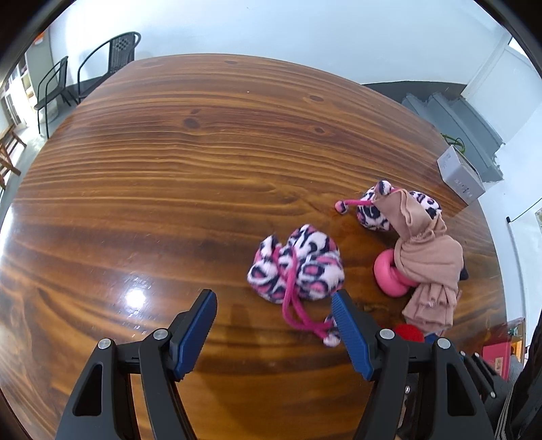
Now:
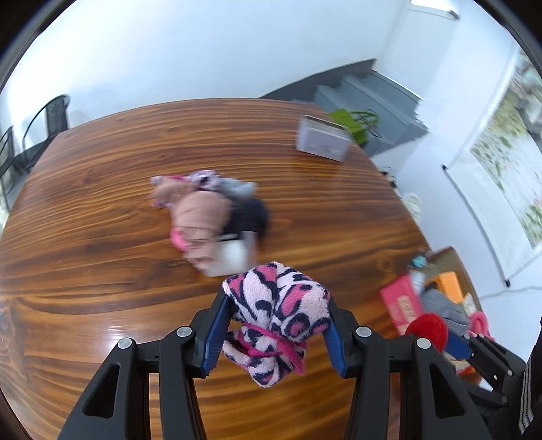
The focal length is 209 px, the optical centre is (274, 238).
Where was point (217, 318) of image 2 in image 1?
on the gripper
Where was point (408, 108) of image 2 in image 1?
[489, 147]
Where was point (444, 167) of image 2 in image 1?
[508, 219]
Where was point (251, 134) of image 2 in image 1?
[402, 142]
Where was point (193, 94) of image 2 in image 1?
hidden
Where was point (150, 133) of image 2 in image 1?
[285, 92]
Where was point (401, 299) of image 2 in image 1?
[497, 359]
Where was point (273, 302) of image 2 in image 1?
moved
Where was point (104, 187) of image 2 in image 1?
[228, 142]
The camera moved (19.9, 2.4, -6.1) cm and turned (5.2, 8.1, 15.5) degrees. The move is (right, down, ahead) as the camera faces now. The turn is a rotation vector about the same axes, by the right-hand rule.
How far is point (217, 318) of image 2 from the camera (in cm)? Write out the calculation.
In image 1: it moves with the camera, so can't triangulate
Depth ≈ 8.7 cm
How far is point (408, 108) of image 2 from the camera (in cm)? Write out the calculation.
In image 1: (489, 147)
Lens distortion: too large to triangulate
Depth ≈ 108.9 cm
